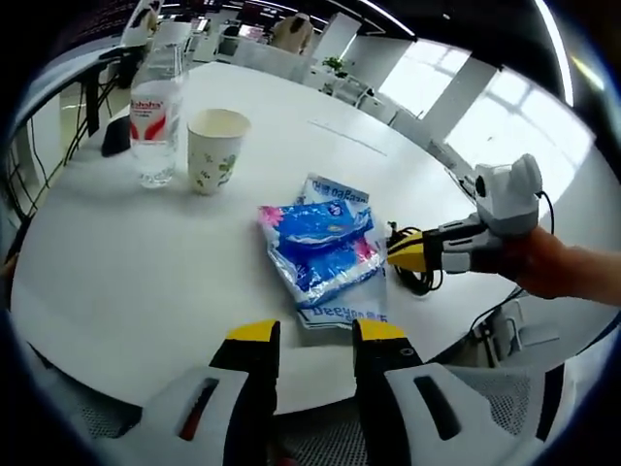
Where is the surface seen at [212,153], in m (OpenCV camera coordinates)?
(-0.096, -0.071, 0.160)

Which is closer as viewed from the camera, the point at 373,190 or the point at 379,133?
the point at 373,190

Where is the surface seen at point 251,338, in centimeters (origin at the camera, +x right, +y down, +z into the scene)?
(-3.0, 5.0, 8.3)

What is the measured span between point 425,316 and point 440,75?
406.7cm

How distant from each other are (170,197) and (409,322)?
0.32m

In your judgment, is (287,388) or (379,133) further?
(379,133)

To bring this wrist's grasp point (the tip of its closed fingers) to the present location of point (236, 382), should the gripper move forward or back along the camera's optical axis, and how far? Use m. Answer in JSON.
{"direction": "back", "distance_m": 0.073}

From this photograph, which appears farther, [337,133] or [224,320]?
[337,133]

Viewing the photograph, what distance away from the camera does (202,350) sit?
4.55 inches

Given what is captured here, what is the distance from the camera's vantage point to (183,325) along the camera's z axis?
12.0cm

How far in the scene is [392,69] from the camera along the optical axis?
125.42 inches

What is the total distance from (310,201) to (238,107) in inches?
12.85

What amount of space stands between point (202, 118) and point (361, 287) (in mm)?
251

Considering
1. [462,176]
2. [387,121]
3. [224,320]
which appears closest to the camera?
[224,320]

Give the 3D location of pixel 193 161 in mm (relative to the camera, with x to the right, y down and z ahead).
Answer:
(-120, -68, 165)

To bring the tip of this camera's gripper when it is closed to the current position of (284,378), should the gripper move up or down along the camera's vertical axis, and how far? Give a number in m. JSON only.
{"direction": "down", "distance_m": 0.065}

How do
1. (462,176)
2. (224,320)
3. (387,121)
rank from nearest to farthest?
1. (224,320)
2. (462,176)
3. (387,121)

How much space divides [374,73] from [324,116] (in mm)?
4763

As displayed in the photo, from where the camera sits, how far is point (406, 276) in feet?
0.86

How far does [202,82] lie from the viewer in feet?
1.40

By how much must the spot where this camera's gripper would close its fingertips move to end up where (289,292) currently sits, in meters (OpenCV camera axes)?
(-0.023, 0.006, 0.058)

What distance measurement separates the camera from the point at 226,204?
0.690 ft

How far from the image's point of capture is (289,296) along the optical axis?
0.18m

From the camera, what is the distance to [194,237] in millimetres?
169

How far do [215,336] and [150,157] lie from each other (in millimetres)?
175

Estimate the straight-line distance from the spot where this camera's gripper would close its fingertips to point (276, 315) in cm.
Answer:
5.5

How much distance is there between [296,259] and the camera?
0.597ft
